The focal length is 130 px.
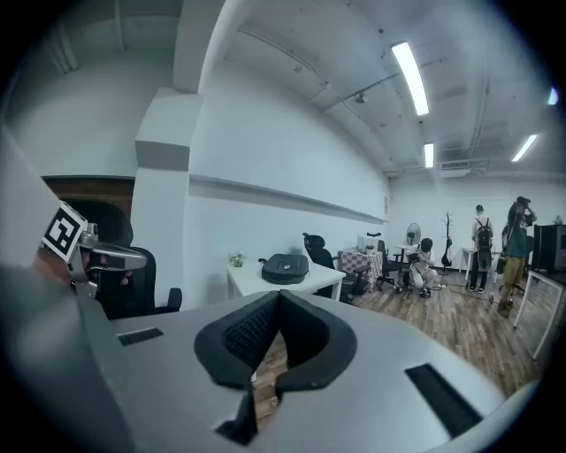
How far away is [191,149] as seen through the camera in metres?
0.894

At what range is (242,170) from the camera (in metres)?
1.156

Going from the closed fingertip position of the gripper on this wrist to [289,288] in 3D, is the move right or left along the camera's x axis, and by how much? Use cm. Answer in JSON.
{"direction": "right", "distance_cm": 5.2}

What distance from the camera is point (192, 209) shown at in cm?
104.2

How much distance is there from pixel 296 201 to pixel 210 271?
1.267 metres

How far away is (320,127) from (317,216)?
142.3 centimetres

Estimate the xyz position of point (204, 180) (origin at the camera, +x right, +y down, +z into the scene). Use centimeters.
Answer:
(-68.5, -39.2, 106.1)

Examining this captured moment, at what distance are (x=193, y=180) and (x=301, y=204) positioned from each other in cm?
127.2

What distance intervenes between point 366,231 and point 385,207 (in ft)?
4.731

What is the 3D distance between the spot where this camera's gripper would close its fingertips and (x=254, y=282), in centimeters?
74.4

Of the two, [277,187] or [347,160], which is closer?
[277,187]

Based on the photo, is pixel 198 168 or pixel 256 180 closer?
pixel 198 168

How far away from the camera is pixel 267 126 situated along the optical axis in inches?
50.92

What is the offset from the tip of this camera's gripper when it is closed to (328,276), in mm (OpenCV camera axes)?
(354, 337, 817)

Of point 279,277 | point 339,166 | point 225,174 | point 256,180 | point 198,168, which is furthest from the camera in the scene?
point 339,166

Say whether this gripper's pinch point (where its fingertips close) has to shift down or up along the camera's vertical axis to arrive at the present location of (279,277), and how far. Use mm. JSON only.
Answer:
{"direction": "down", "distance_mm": 271}

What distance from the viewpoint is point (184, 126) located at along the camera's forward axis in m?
0.700

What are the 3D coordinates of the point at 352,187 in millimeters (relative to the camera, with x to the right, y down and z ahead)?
(1327, -694, 2289)

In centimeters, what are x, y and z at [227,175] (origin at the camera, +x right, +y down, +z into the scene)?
(-47.1, -42.3, 108.1)

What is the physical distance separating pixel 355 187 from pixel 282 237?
1.876 meters

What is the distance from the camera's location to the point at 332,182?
191.4 centimetres

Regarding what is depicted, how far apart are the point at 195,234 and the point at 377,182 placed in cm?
420.3

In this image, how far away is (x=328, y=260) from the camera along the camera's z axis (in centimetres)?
127.5

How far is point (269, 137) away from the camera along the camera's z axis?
130.9cm

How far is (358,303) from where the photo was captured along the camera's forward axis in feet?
5.489

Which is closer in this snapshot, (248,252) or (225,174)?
(225,174)

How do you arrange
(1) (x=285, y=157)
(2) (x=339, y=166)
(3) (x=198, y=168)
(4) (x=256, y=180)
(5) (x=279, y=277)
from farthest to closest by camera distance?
(2) (x=339, y=166) → (1) (x=285, y=157) → (4) (x=256, y=180) → (3) (x=198, y=168) → (5) (x=279, y=277)
